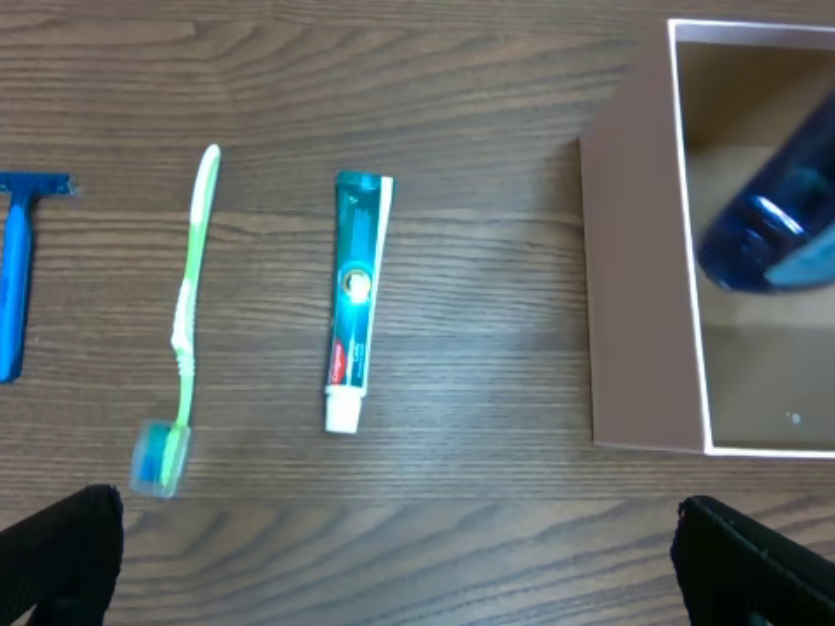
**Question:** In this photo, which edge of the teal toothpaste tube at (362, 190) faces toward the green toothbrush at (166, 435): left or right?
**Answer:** left

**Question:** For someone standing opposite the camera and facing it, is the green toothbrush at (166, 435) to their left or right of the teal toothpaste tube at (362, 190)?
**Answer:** right

